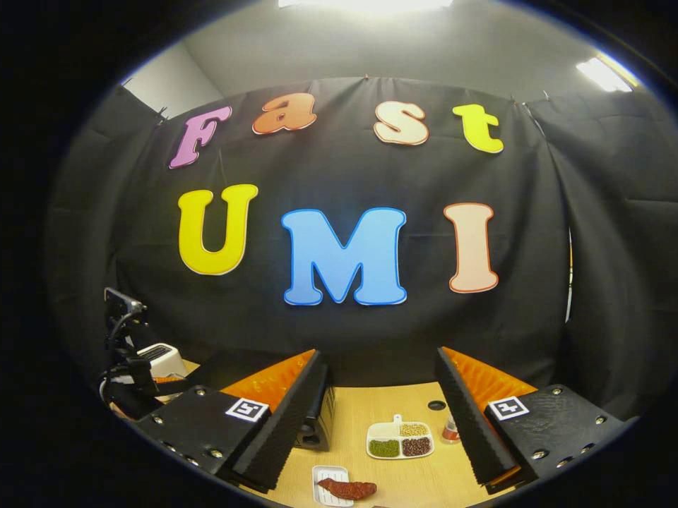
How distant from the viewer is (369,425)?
0.41 m

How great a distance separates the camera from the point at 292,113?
64.9 cm

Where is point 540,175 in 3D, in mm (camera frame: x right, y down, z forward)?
(719, -346, 533)

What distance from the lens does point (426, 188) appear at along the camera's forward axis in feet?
1.96

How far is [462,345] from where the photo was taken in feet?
1.84

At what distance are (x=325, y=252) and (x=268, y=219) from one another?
203 mm

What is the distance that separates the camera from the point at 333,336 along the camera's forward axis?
60.4cm

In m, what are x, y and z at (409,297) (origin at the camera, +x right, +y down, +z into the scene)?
(0.190, 0.136, 0.588)

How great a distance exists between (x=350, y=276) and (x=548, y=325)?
73.7cm

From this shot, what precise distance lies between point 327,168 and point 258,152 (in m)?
0.25

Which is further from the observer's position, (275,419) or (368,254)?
(368,254)

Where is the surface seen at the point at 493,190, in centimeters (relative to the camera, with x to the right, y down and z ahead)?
(48.3, -24.1, 57.5)

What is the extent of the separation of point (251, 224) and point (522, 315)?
36.02 inches

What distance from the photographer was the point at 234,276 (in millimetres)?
631

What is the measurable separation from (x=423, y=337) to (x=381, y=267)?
0.26 metres

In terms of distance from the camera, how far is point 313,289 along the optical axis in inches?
24.16

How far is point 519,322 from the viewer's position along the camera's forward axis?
0.53 m

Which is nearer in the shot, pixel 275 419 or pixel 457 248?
pixel 275 419

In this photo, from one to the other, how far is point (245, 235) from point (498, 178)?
82.8cm

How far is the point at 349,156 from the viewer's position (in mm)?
621

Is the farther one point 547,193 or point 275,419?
point 547,193
